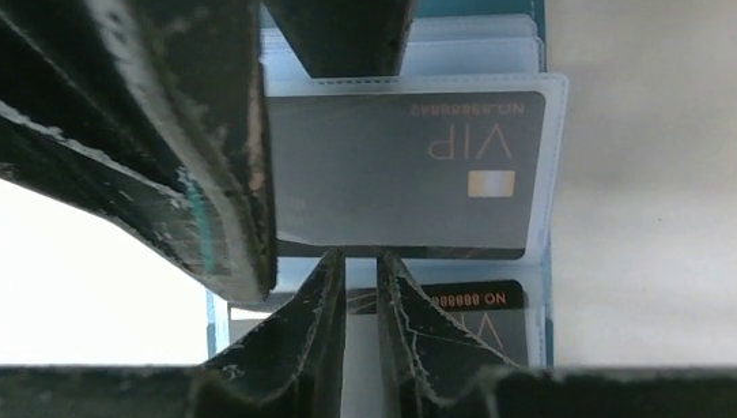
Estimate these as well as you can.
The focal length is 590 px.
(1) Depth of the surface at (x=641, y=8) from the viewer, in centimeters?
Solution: I'd estimate 16.4 centimeters.
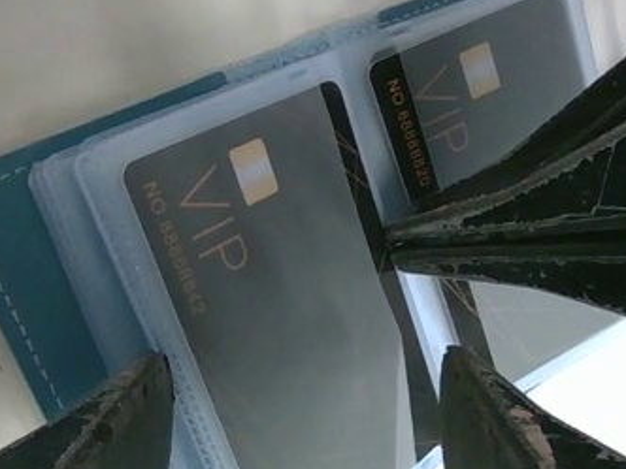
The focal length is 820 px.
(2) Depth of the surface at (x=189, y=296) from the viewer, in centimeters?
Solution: I'd estimate 15.2 centimeters.
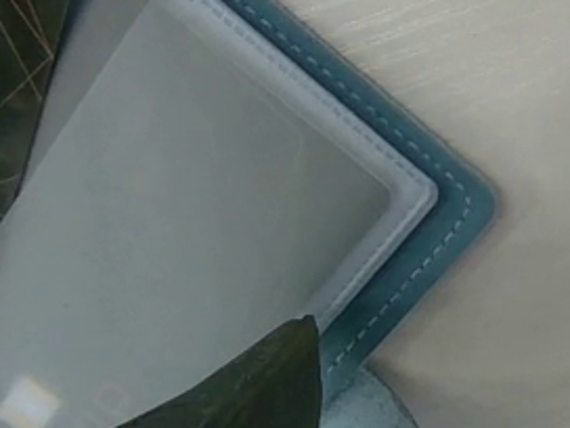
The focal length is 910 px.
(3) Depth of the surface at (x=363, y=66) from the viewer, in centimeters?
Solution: I'd estimate 14.8 centimeters.
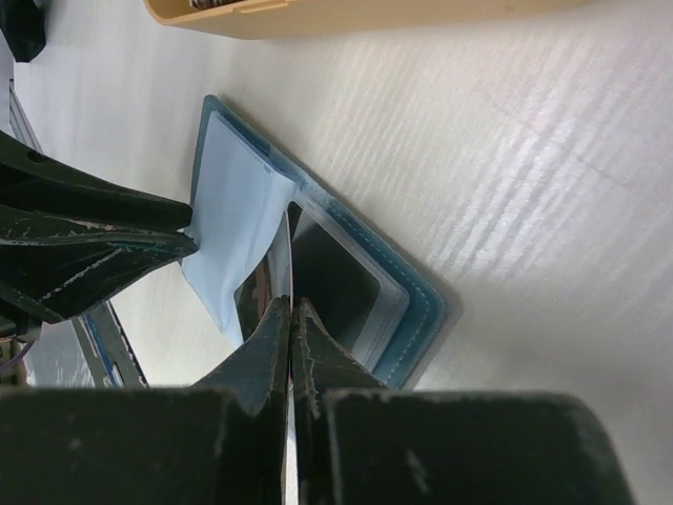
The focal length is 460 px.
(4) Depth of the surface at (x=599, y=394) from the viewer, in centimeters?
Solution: I'd estimate 11.2 centimeters.
